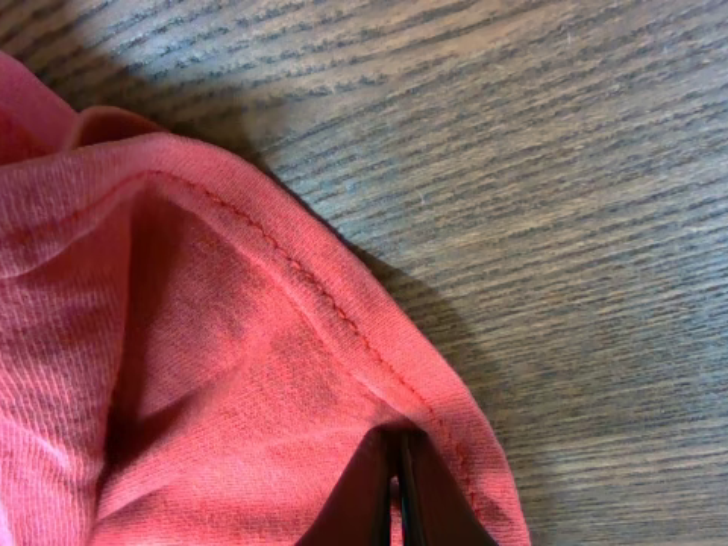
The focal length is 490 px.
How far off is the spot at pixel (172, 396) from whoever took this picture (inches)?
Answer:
4.1 in
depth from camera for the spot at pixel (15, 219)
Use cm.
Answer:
8.5 cm
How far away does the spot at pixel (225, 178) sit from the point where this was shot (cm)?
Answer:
8.5 cm
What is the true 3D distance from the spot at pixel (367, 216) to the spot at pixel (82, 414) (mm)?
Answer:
71 mm
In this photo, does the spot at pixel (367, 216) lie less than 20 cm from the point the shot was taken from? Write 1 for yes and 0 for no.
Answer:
1
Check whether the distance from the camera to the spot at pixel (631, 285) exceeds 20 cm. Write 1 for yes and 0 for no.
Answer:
0
